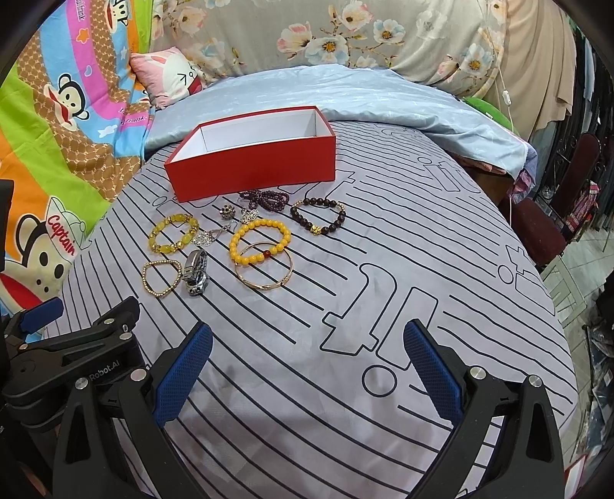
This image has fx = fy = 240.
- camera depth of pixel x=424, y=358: 9 centimetres
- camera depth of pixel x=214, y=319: 19 centimetres
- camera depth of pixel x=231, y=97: 64 centimetres
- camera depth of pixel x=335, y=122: 48 centimetres
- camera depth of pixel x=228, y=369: 16 centimetres
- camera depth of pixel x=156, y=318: 19 centimetres
